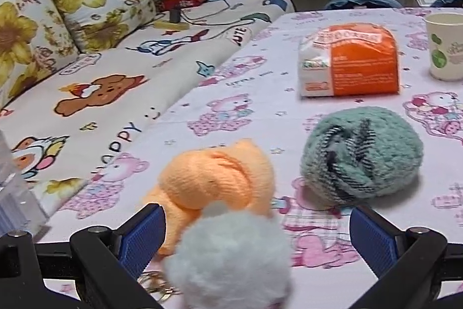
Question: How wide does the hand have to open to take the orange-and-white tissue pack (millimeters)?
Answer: 90 millimetres.

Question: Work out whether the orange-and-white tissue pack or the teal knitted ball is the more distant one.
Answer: The orange-and-white tissue pack.

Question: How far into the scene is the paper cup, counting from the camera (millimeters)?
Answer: 310 millimetres.

